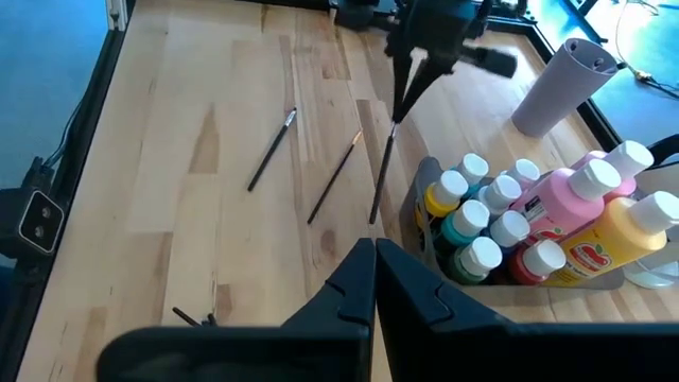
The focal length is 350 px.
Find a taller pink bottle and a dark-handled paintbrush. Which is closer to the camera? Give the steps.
Taller pink bottle: pixel (559, 205), depth ≈ 27.9 cm
Dark-handled paintbrush: pixel (357, 137), depth ≈ 45.6 cm
Comparison: 27.9 < 45.6
Answer: taller pink bottle
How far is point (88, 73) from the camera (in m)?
0.45
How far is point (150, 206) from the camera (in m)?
0.35
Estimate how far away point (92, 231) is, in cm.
32.2
